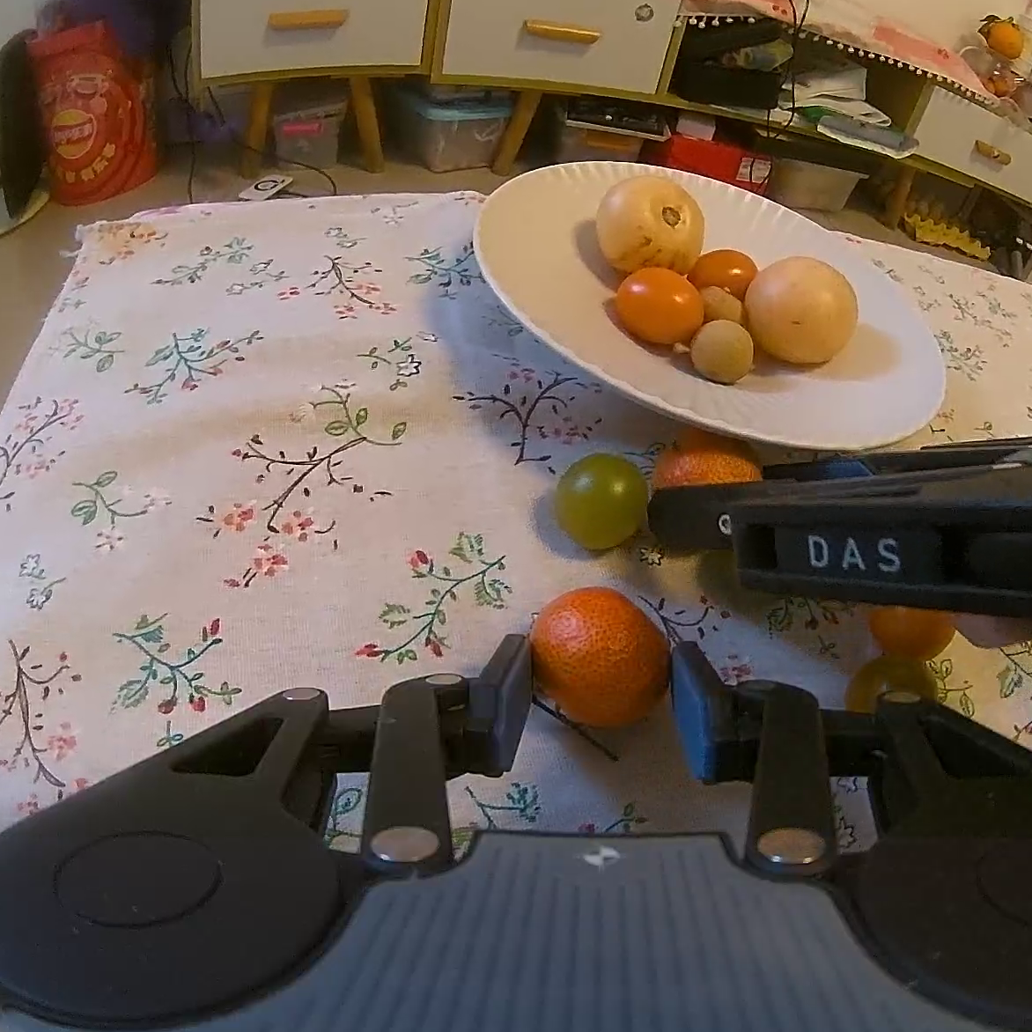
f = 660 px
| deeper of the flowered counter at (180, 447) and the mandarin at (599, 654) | the flowered counter |
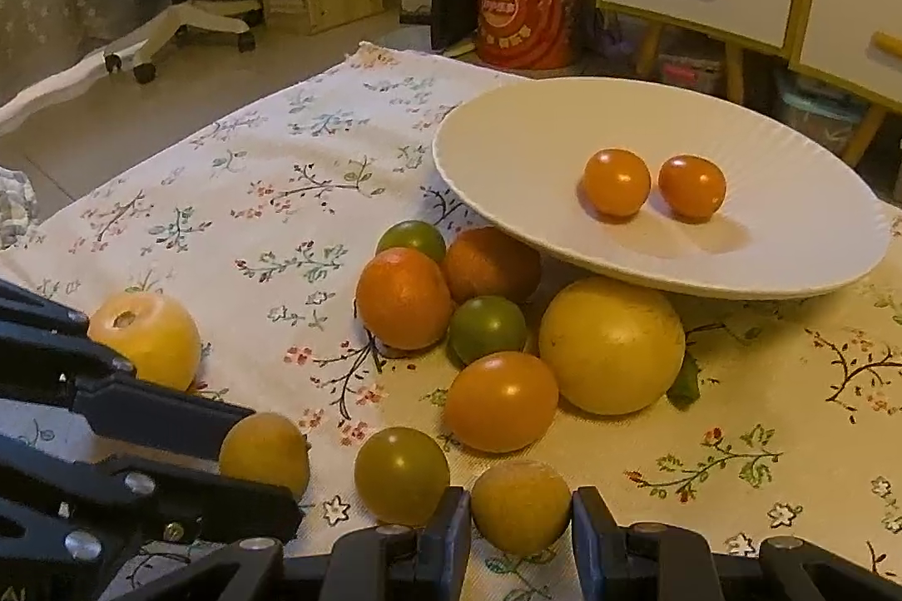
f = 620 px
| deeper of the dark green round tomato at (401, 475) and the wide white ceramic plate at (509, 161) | the wide white ceramic plate |
